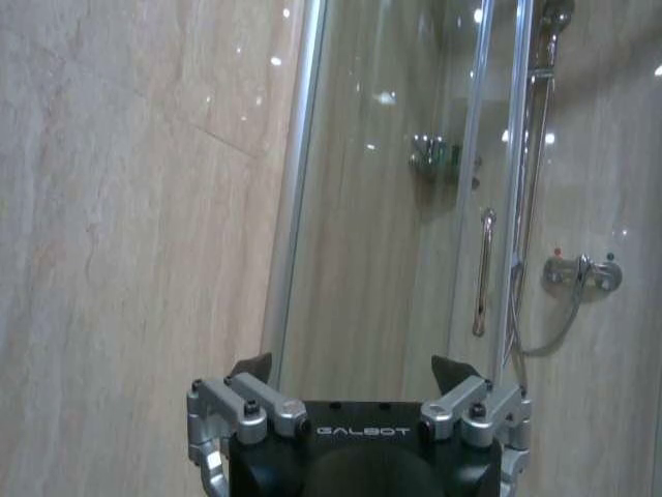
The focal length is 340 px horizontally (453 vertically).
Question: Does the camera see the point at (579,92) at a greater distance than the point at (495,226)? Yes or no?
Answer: Yes

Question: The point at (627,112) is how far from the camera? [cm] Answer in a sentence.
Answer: I'd estimate 106.8 cm.

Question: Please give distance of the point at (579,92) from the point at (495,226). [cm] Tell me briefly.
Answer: 90.6 cm or so.

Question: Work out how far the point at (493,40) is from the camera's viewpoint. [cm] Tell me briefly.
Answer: 56.7 cm from the camera.

